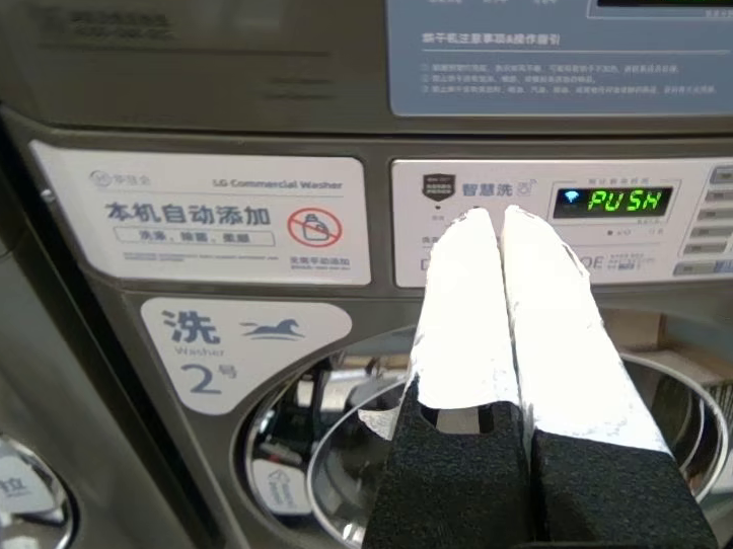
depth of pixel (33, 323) Estimated at 553 mm.
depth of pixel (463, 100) Estimated at 337 mm.
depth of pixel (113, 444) Estimated at 690 mm.
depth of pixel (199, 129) Estimated at 365 mm.
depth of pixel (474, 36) Estimated at 310 mm.
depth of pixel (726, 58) Estimated at 311 mm.
